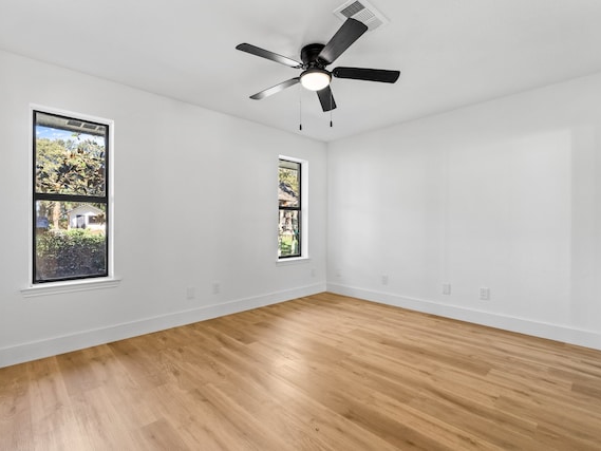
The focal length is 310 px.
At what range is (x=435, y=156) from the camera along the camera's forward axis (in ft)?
13.3

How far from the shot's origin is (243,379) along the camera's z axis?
7.75 feet

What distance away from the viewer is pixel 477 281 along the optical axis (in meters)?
3.69

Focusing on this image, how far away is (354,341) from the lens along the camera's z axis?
3.13 meters

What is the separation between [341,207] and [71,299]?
12.5 ft

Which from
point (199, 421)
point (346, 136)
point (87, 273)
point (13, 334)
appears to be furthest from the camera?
point (346, 136)

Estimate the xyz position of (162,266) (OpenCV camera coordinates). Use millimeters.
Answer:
(-1568, 468, 3487)

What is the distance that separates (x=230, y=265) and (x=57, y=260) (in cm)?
182

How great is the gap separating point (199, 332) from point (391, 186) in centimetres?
323

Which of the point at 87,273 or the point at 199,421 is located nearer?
the point at 199,421

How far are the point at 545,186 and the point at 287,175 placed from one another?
335cm

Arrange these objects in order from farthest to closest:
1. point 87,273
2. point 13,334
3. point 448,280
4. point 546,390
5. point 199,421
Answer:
point 448,280 > point 87,273 > point 13,334 > point 546,390 > point 199,421

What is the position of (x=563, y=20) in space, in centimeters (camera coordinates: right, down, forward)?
(187, -145, 218)

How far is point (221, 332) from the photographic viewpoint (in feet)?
11.1

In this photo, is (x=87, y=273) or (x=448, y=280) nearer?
(x=87, y=273)

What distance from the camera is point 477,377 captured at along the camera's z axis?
2390mm

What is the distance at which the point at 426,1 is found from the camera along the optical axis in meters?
2.01

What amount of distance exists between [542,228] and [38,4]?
4716mm

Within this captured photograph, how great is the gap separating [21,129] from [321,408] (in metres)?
3.32

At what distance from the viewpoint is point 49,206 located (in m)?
2.90

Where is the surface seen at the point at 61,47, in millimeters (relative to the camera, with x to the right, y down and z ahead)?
(-1959, -1463, 2527)

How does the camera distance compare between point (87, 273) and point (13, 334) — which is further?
point (87, 273)

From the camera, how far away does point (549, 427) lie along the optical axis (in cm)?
182
